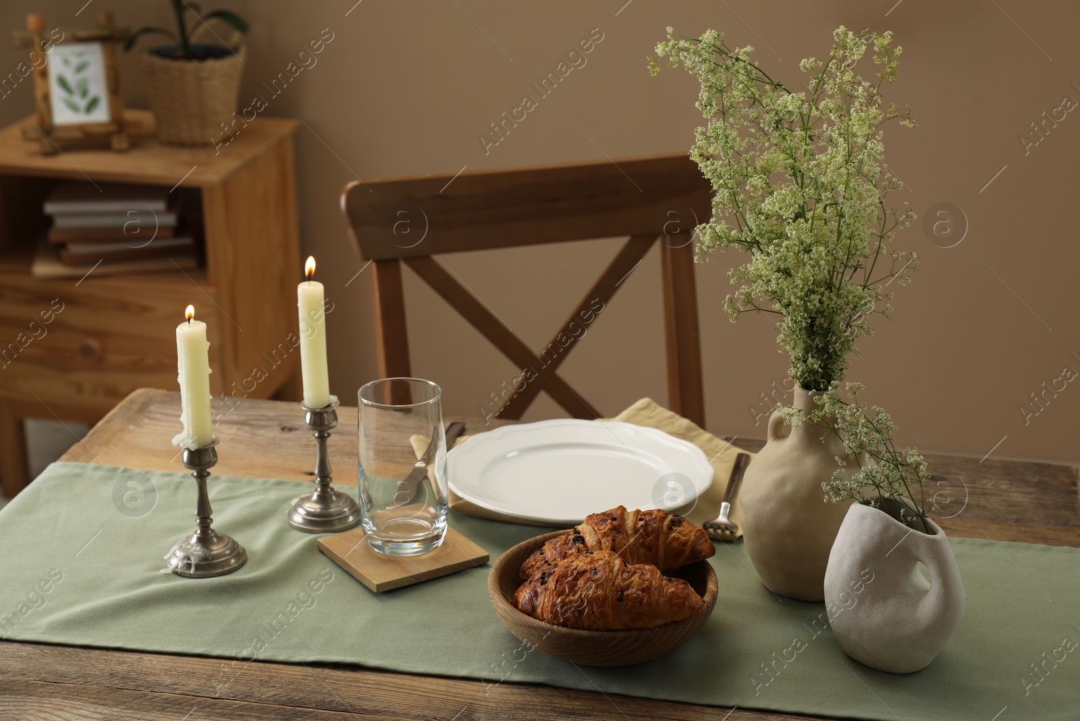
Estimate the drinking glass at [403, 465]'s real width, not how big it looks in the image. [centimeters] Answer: Close to 7.5 cm.
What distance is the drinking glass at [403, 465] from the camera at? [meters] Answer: 1.413 m, roughly.
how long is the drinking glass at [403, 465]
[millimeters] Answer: Best guess, 155 mm.
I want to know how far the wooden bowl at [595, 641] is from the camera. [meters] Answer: Depth: 1.268 m.
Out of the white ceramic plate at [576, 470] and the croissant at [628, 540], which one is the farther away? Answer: The white ceramic plate is deeper.
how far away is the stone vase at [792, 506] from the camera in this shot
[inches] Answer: Approximately 53.8 in.
